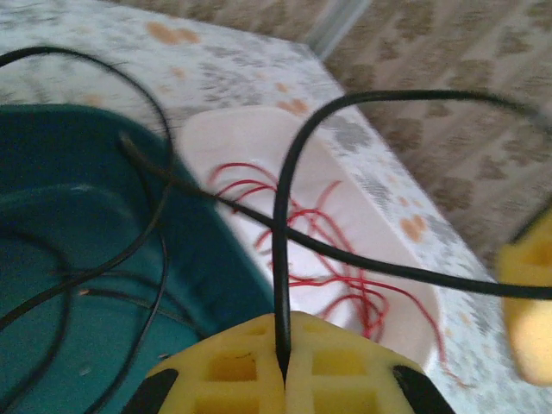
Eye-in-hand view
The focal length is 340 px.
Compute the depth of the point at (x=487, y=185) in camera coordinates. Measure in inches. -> around 22.2 in
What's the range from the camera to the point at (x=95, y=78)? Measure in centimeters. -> around 29.3 cm
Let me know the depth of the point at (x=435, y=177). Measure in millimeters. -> around 617 mm
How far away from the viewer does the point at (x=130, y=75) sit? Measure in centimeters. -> around 32.1 cm
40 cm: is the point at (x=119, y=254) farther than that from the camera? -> no
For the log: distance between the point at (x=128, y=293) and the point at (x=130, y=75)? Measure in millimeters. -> around 220 mm
